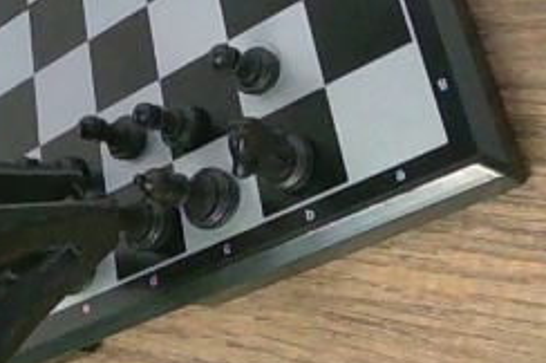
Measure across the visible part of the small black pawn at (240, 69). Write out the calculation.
Physical span ≈ 2.1 cm
Opposite edges: (214, 67), (279, 72)
Span in pixels = √((279 − 214)² + (72 − 67)²) = 65 px
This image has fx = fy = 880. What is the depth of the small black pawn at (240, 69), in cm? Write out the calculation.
Distance from the camera = focal length × physical span ÷ span in pixels = 880 × 2.1 ÷ 65 = 28.4 cm
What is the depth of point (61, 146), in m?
0.331
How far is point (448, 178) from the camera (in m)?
0.237
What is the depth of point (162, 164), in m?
0.299
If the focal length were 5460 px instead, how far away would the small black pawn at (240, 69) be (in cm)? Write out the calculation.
Distance from the camera = focal length × physical span ÷ span in pixels = 5460 × 2.1 ÷ 65 = 176.4 cm
